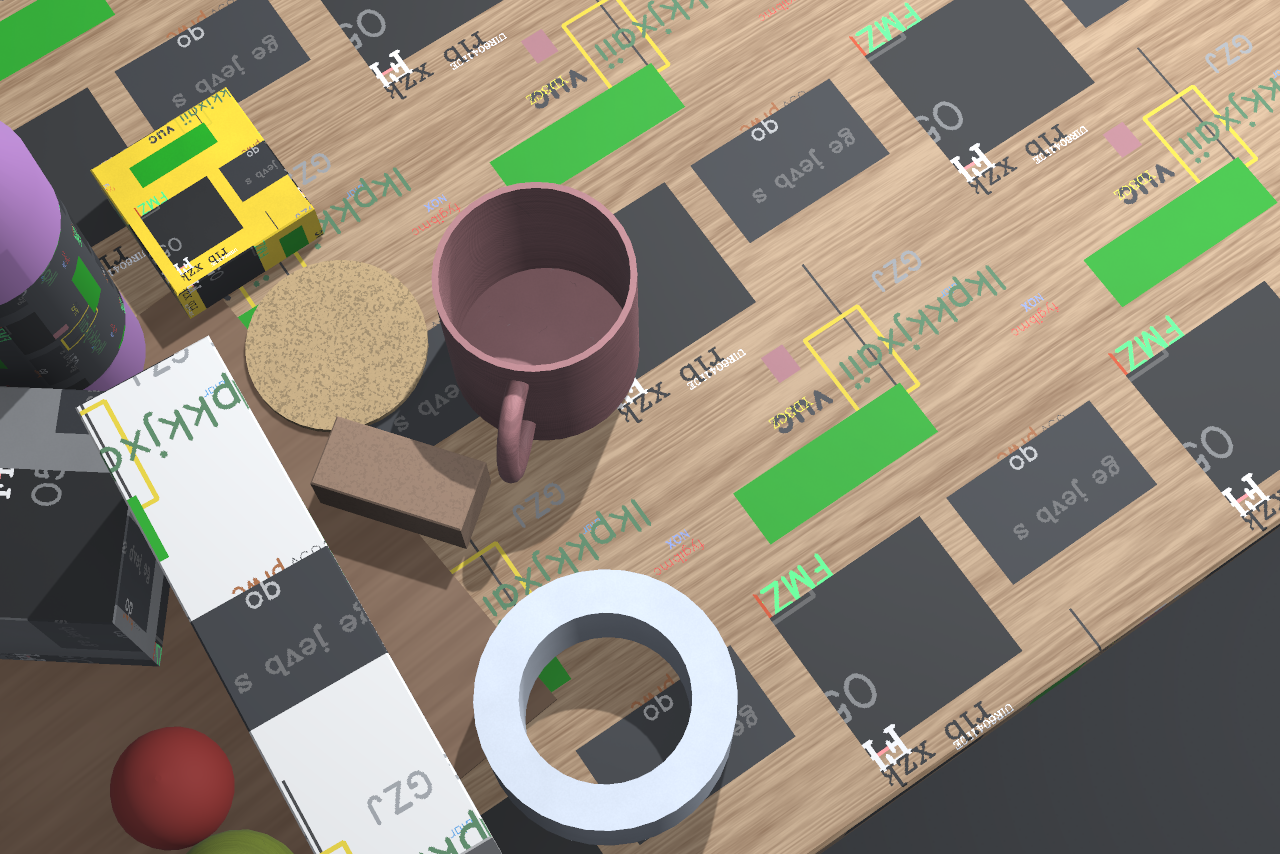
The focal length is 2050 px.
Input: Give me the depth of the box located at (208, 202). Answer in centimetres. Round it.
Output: 99 cm.
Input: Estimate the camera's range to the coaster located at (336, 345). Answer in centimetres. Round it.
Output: 100 cm.
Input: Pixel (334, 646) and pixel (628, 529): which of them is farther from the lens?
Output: Pixel (628, 529).
